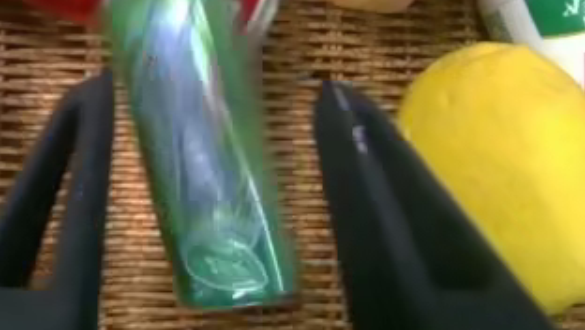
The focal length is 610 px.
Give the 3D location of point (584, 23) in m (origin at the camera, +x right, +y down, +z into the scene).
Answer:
(0.089, -0.045, 0.209)

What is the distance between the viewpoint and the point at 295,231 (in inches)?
8.67

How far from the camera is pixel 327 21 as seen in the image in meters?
0.23

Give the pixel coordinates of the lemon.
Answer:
(520, 165)

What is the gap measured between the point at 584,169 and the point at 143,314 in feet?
0.44

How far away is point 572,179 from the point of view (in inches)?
6.91

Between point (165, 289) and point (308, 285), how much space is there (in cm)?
5.0

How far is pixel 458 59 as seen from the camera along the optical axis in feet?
0.64

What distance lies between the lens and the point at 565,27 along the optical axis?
21.0 cm

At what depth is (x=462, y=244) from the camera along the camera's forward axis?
4.12 inches

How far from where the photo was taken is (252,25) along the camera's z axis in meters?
0.16

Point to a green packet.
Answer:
(201, 137)

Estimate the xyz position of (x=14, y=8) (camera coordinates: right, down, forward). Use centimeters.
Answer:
(-9.3, -5.3, 18.9)

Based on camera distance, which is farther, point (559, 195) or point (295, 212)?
point (295, 212)

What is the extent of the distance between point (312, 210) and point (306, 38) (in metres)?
0.06

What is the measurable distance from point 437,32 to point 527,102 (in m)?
0.07

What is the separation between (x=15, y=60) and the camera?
189 mm
